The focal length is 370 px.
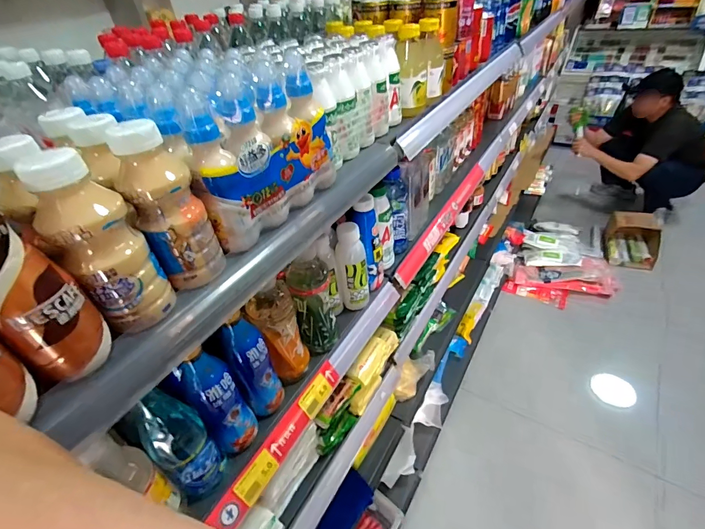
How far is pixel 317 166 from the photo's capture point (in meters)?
0.477

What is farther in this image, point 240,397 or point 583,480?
point 583,480

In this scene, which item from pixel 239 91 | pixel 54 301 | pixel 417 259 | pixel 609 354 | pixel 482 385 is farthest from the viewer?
pixel 609 354

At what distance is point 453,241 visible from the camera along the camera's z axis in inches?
43.56

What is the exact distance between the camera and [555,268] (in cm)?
197.5

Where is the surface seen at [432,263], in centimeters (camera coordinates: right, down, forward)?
(22.3, -0.2, 102.9)

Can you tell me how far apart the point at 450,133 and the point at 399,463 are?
3.289 ft

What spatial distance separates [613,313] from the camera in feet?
6.051

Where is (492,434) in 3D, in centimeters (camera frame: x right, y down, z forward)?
(58.8, 71.5, 156.1)

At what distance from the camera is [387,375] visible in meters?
0.957

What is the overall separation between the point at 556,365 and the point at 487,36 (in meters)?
1.366

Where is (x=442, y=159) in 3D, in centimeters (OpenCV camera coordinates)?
(24.3, -28.4, 100.6)

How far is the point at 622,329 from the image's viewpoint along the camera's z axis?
183.3 cm

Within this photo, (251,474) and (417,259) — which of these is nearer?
(251,474)

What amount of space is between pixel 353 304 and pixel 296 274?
0.583 ft

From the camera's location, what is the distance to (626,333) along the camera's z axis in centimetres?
182.2

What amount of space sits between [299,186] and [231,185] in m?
0.101

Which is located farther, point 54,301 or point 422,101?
point 422,101

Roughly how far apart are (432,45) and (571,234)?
6.027 ft

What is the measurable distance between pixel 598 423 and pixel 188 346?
67.84 inches

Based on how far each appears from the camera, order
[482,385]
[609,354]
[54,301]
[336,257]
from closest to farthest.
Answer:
[54,301] → [336,257] → [482,385] → [609,354]

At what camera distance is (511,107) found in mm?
1522

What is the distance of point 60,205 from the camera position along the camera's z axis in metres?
0.268
